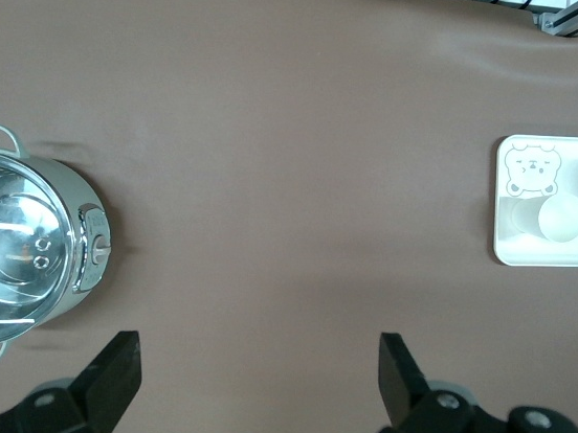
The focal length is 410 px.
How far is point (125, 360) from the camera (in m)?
0.138
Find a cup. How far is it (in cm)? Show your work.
Location: (555, 218)
Endpoints: (548, 197), (548, 238)
Apparent span = 238 - 197 = 41 px
Real span: about 6.2 cm
Distance = focal length * real span / apparent span = 410 * 6.2 / 41 = 62.0 cm
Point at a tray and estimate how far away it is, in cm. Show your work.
Location: (538, 167)
Endpoints: (555, 137), (555, 266)
Apparent span = 266 - 137 = 129 px
Real span: about 22.0 cm
Distance = focal length * real span / apparent span = 410 * 22.0 / 129 = 69.9 cm
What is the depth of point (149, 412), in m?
0.646
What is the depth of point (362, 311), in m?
0.670
